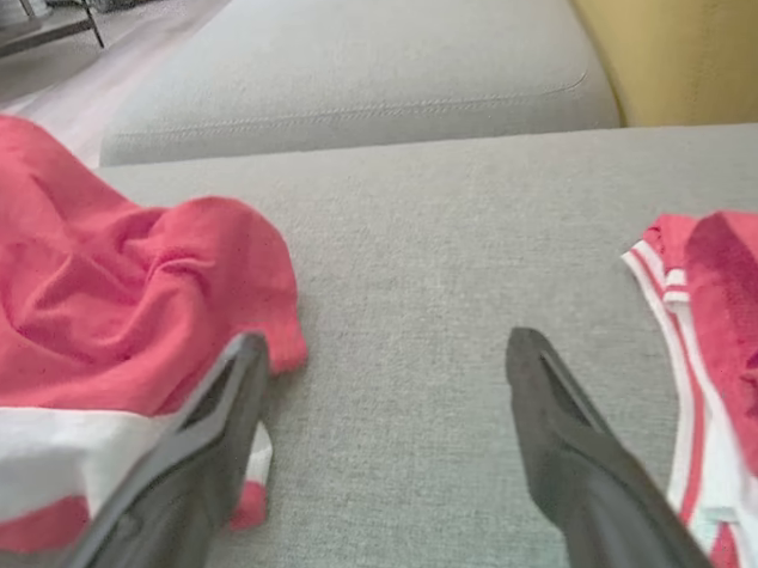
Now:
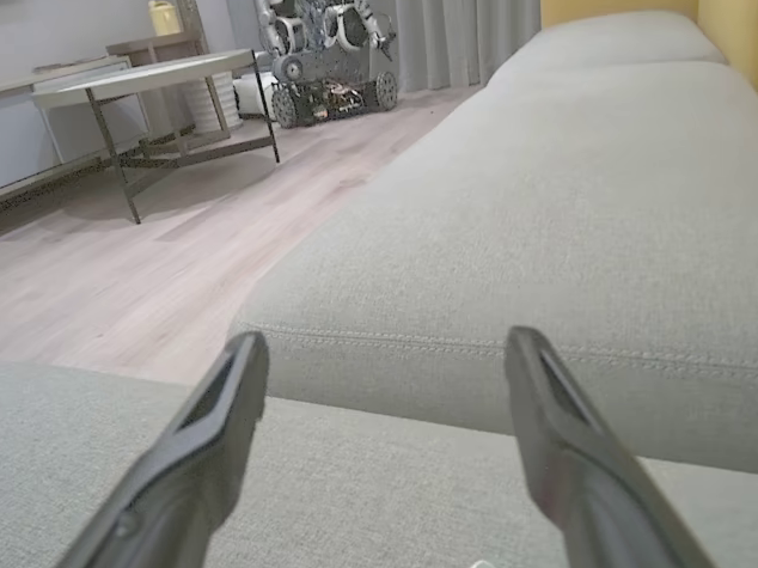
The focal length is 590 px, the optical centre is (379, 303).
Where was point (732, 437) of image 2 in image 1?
hidden
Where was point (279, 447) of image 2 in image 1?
[167, 165]
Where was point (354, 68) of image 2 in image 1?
out of view
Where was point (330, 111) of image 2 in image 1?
out of view
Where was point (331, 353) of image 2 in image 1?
[194, 142]
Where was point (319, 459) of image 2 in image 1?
[198, 163]
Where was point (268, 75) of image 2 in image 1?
out of view
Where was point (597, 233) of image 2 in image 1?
[389, 30]
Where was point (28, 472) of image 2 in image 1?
out of view
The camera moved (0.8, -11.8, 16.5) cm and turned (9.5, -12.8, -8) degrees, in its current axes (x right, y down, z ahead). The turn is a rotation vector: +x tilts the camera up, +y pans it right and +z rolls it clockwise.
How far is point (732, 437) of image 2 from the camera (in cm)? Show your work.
Same point in image 1: hidden, so can't triangulate
Depth: about 37.3 cm
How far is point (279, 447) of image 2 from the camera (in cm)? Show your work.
Same point in image 1: (167, 165)
Lens distortion: small
With the camera's turn undone = (167, 165) rotated by (-9.5, 12.8, 8) degrees = (323, 252)
Parallax in y = 252 - 447 = -195 px
Pixels from centre = 252 - 303 = -51 px
Depth = (focal length * move down - pixels from centre * move ahead) / parallax = (590 * (-11.8) - (-51) * 16.5) / (-195) = (-6962 - (-841.5)) / (-195) = -6120.5 / (-195) = 31.4 cm
